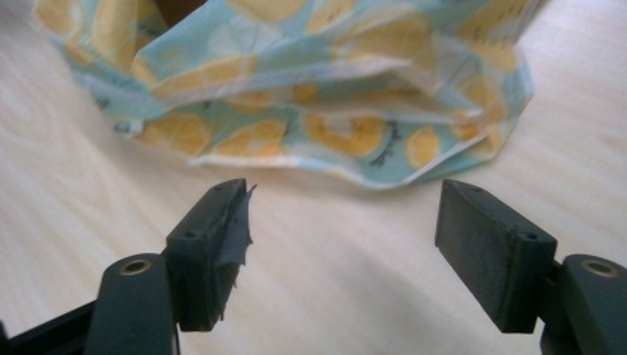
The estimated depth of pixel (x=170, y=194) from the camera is 17.6 cm.
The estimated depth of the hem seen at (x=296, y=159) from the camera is 17.1 cm.
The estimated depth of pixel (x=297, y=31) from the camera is 14.2 cm.
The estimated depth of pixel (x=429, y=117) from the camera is 16.9 cm.
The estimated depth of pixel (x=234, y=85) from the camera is 15.5 cm.
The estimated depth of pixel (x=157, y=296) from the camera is 5.6 cm.
